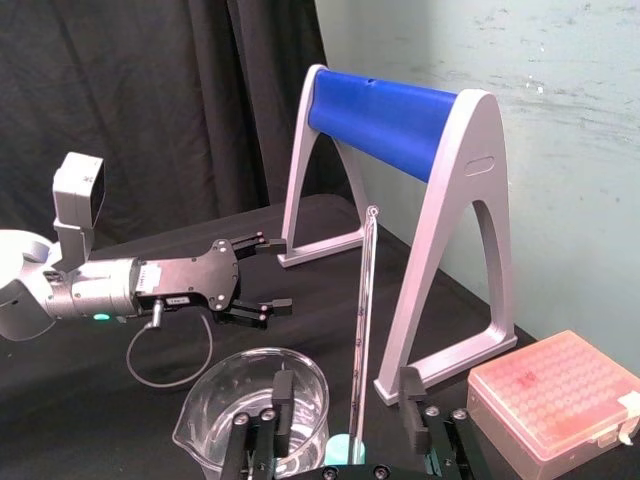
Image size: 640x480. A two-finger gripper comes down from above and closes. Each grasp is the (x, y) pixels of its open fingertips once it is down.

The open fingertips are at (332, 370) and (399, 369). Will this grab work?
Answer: Yes

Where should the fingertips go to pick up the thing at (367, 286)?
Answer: [[336, 344], [396, 347]]

